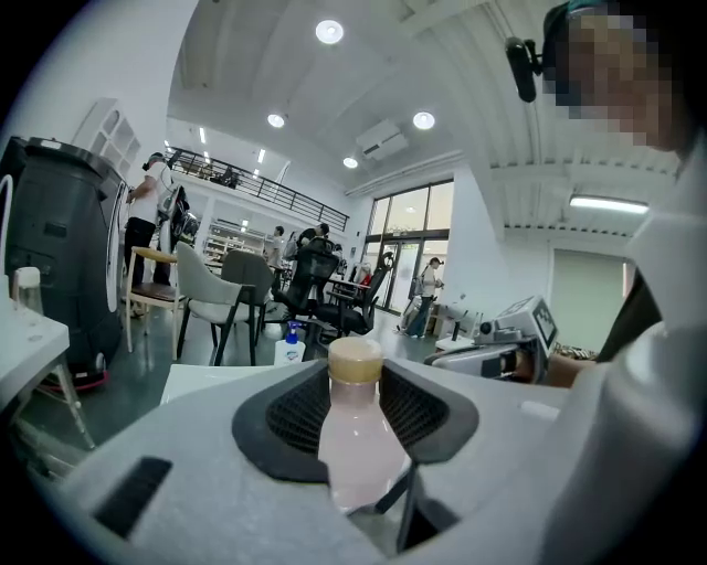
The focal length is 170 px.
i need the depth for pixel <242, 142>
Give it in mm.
4338 mm
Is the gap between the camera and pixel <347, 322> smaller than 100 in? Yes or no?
Yes
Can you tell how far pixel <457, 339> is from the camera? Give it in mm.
1351 mm
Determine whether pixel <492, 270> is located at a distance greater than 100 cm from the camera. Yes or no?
Yes
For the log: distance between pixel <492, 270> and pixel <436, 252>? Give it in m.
1.665 m
